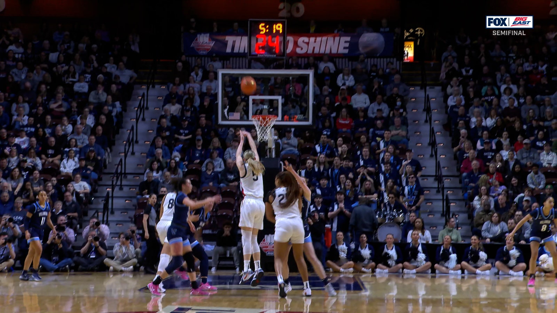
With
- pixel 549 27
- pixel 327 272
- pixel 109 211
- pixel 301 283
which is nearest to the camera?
pixel 301 283

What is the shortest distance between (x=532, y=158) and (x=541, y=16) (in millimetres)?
9911

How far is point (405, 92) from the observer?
69.7ft

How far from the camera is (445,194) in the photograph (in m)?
18.5

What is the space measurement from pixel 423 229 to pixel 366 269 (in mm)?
1757

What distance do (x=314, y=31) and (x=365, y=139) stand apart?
26.5 feet

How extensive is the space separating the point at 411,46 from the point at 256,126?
13.5 m

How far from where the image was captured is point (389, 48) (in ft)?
75.2

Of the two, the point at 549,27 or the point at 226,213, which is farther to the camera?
the point at 549,27

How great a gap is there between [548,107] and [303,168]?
786 cm

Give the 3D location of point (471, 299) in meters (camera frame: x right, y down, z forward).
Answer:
(3.10, 2.31, 10.72)

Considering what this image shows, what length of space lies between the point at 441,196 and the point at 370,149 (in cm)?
237

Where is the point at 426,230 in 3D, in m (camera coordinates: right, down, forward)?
(3.80, 1.88, 17.08)

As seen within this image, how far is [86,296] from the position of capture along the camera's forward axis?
1077 cm

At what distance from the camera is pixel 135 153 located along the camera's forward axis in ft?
66.6

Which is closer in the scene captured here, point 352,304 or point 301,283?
point 352,304

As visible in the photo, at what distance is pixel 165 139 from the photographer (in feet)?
63.0

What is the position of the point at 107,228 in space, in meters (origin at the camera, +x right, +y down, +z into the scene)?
(-4.18, 1.76, 16.25)

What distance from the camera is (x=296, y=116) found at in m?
14.6

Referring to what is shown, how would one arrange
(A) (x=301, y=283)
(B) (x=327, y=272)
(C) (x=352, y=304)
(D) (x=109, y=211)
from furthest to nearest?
(D) (x=109, y=211)
(B) (x=327, y=272)
(A) (x=301, y=283)
(C) (x=352, y=304)

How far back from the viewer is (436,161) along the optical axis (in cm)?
1925

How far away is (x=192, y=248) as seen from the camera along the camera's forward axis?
1086 cm

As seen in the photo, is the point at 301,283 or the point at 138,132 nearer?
the point at 301,283
